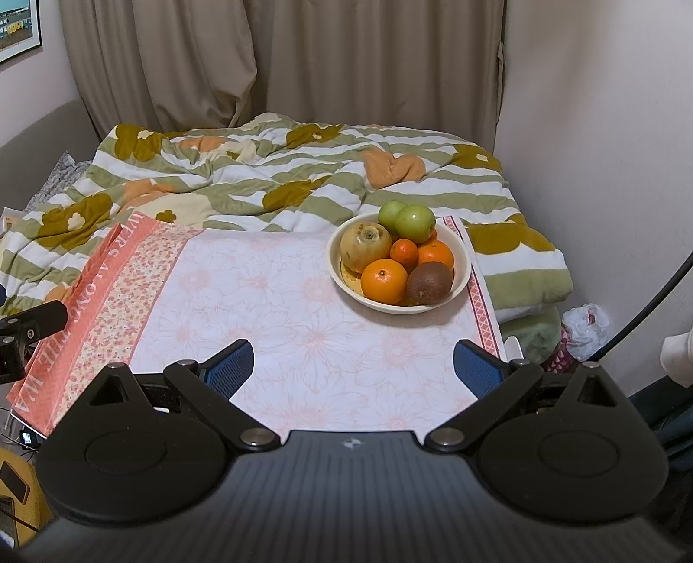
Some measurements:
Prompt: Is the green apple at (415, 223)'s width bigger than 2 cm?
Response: Yes

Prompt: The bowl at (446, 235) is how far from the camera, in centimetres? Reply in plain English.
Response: Measured from the camera, the bowl at (446, 235) is 47.5 cm away.

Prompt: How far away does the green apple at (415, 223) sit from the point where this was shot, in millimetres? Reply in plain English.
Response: Relative to the camera, the green apple at (415, 223) sits at a depth of 417 mm.

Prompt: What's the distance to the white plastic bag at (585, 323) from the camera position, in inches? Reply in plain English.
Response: The range from the camera to the white plastic bag at (585, 323) is 26.6 in.

